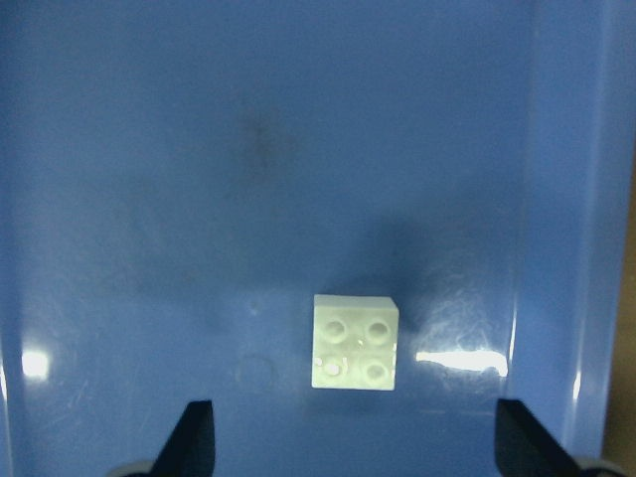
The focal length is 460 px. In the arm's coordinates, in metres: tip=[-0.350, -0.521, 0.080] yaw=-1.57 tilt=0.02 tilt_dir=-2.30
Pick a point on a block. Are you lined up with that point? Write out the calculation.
Block: pixel (354, 327)
Spot straight below the gripper: (348, 363)
Gap right in the image ≈ 0.003 m
Gap up in the image ≈ 0.016 m
Image right, in the arm's axes = (cos(yaw), sin(yaw)) = (cos(-1.57), sin(-1.57)) = (0.001, -1.000)
Image up, in the arm's axes = (-sin(yaw), cos(yaw)) = (1.000, 0.001)
Move = gap right × image right + gap up × image up = 0.003 × (0.001, -1.000) + 0.016 × (1.000, 0.001) = (0.016, -0.003) m
Target = tip + move = (-0.350, -0.521) + (0.016, -0.003) = (-0.334, -0.524) m
Length of the move = √(0.016² + (-0.003)²) = 0.016 m
Lined up (within 0.02 m)? 0.016 < 0.02, so yes
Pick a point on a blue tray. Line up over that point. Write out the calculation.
Blue tray: pixel (217, 163)
Spot straight below the gripper: (348, 363)
Gap right in the image ≈ -0.060 m
Gap up in the image ≈ 0.088 m
Image right, in the arm's axes = (cos(yaw), sin(yaw)) = (cos(-1.57), sin(-1.57)) = (0.001, -1.000)
Image up, in the arm's axes = (-sin(yaw), cos(yaw)) = (1.000, 0.001)
Move = gap right × image right + gap up × image up = -0.060 × (0.001, -1.000) + 0.088 × (1.000, 0.001) = (0.088, 0.060) m
Target = tip + move = (-0.350, -0.521) + (0.088, 0.060) = (-0.262, -0.461) m
Length of the move = √(0.088² + 0.060²) = 0.107 m
Lined up to begin with (within 0.02 m)? 0.107 ≥ 0.02, so no
